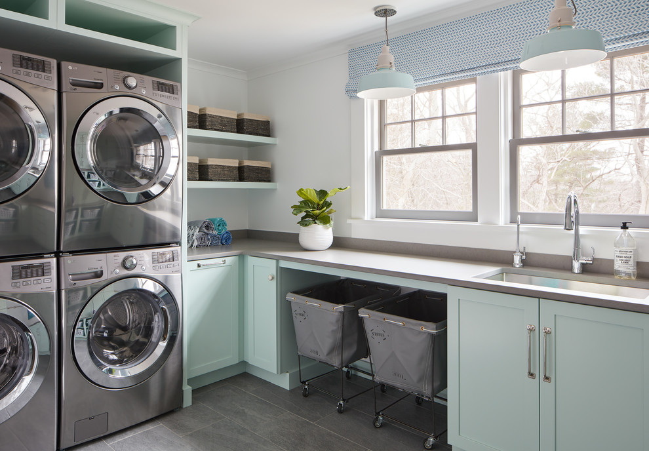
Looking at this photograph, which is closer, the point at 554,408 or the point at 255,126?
the point at 554,408

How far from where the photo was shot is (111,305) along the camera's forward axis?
8.16 ft

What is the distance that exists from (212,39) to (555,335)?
9.32ft

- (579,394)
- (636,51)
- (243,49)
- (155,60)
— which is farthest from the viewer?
(243,49)

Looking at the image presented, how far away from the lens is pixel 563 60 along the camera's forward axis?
1.76 metres

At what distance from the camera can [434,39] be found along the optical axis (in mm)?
2906

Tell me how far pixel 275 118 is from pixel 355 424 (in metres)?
2.53

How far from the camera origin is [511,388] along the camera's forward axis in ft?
6.66

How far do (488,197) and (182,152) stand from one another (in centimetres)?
183

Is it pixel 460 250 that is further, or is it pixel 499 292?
pixel 460 250

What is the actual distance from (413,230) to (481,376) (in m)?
1.17

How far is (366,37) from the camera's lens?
325 centimetres

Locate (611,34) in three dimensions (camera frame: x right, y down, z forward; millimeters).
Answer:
(1372, -914, 2229)

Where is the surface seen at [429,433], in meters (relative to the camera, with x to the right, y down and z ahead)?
(0.54, 1.08, 2.42)

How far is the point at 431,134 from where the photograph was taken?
314 centimetres

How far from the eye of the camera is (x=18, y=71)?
2102mm

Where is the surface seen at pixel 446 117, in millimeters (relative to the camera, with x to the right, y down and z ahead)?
(800, -710, 3049)

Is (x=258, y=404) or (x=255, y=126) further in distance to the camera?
(x=255, y=126)

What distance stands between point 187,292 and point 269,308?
1.76 ft

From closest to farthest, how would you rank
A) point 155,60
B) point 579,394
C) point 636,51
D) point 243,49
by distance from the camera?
1. point 579,394
2. point 636,51
3. point 155,60
4. point 243,49

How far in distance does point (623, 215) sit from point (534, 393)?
3.53 ft

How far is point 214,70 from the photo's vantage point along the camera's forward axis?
12.9ft

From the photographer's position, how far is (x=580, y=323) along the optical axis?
1833 millimetres
